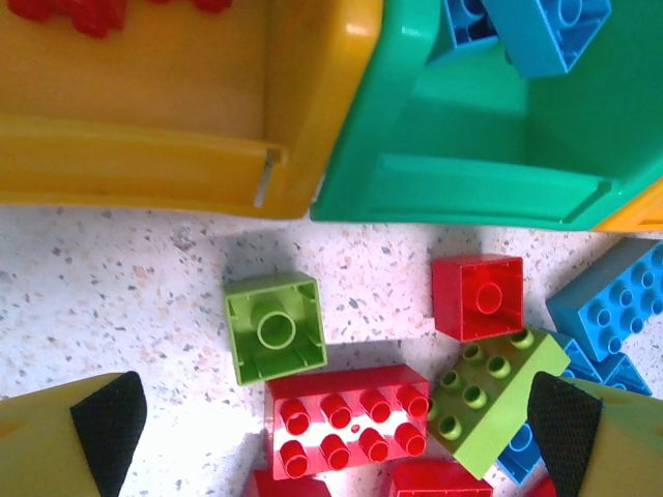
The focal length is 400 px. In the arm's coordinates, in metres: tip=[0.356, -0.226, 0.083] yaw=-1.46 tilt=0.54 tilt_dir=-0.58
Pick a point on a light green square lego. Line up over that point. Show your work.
Light green square lego: at (275, 329)
Spot straight below the gripper: (285, 337)
Gap right in the image ≈ -0.003 m
Gap up in the image ≈ 0.001 m
Image right, in the arm's axes = (cos(yaw), sin(yaw)) = (cos(-1.46), sin(-1.46)) = (0.111, -0.994)
Image up, in the arm's axes = (-sin(yaw), cos(yaw)) = (0.994, 0.111)
Move = gap right × image right + gap up × image up = -0.003 × (0.111, -0.994) + 0.001 × (0.994, 0.111) = (0.001, 0.003) m
Target = tip + move = (0.356, -0.226) + (0.001, 0.003) = (0.357, -0.223) m
Length of the move = √(0.001² + 0.003²) = 0.003 m
Already lined up (within 0.02 m)? 0.003 < 0.02, so yes
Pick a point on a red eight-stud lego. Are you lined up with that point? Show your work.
Red eight-stud lego: at (347, 419)
Spot straight below the gripper: (285, 337)
Gap right in the image ≈ 0.022 m
Gap up in the image ≈ -0.032 m
Image right, in the arm's axes = (cos(yaw), sin(yaw)) = (cos(-1.46), sin(-1.46)) = (0.111, -0.994)
Image up, in the arm's axes = (-sin(yaw), cos(yaw)) = (0.994, 0.111)
Move = gap right × image right + gap up × image up = 0.022 × (0.111, -0.994) + (-0.032) × (0.994, 0.111) = (-0.029, -0.025) m
Target = tip + move = (0.356, -0.226) + (-0.029, -0.025) = (0.327, -0.251) m
Length of the move = √((-0.029)² + (-0.025)²) = 0.038 m
Lined up (within 0.02 m)? 0.038 ≥ 0.02, so no
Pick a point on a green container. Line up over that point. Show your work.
Green container: at (486, 176)
Spot straight below the gripper: (285, 337)
Gap right in the image ≈ 0.062 m
Gap up in the image ≈ 0.056 m
Image right, in the arm's axes = (cos(yaw), sin(yaw)) = (cos(-1.46), sin(-1.46)) = (0.111, -0.994)
Image up, in the arm's axes = (-sin(yaw), cos(yaw)) = (0.994, 0.111)
Move = gap right × image right + gap up × image up = 0.062 × (0.111, -0.994) + 0.056 × (0.994, 0.111) = (0.063, -0.055) m
Target = tip + move = (0.356, -0.226) + (0.063, -0.055) = (0.419, -0.281) m
Length of the move = √(0.063² + (-0.055)²) = 0.084 m
Already lined up (within 0.02 m)? 0.084 ≥ 0.02, so no
